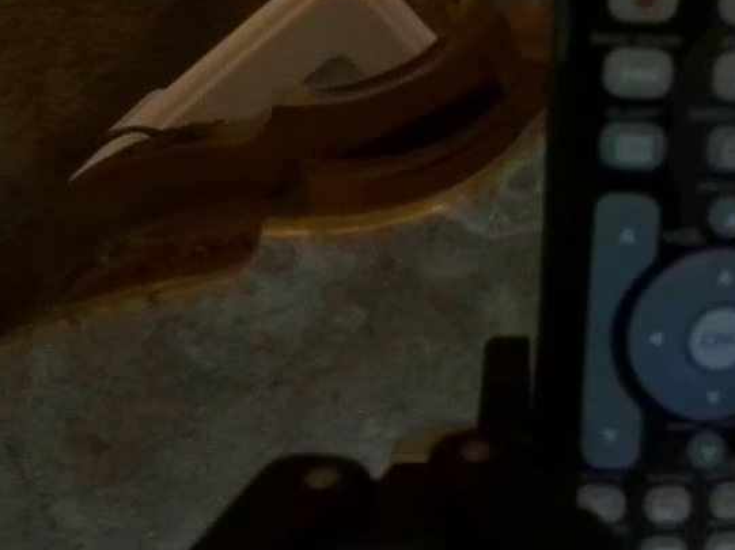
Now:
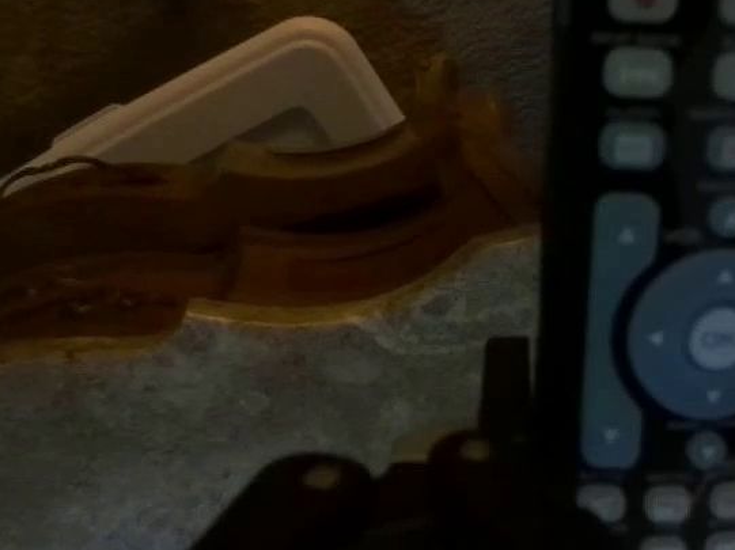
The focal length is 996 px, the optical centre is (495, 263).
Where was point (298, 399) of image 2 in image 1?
[395, 306]
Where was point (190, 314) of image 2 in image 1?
[267, 233]
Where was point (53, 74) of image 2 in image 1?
[90, 80]
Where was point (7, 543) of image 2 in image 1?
[127, 508]
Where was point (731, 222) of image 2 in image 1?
moved
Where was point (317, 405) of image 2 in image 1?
[416, 309]
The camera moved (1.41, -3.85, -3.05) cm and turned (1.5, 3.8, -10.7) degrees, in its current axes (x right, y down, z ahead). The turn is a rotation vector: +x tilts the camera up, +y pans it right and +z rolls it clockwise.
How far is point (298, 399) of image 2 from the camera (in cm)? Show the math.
Same point in image 1: (395, 306)
Lens distortion: small
Corrected for the turn = (395, 306) rotated by (-1.5, -3.8, 10.7) degrees = (319, 307)
Parallax in y = 307 - 399 = -92 px
Pixels from centre = 307 - 263 = 44 px
Depth = (focal length * move down - pixels from centre * move ahead) / parallax = (996 * (-3.85) - 44 * (-3.05)) / (-92) = (-3834.6 - (-134.2)) / (-92) = -3700.4 / (-92) = 40.2 cm
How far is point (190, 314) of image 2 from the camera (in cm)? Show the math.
Same point in image 1: (267, 233)
Lens distortion: small
Corrected for the turn = (267, 233) rotated by (-1.5, -3.8, 10.7) degrees = (204, 210)
Parallax in y = 210 - 314 = -104 px
Pixels from centre = 210 - 263 = -53 px
Depth = (focal length * move down - pixels from centre * move ahead) / parallax = (996 * (-3.85) - (-53) * (-3.05)) / (-104) = (-3834.6 - 161.65) / (-104) = -3996.25 / (-104) = 38.4 cm
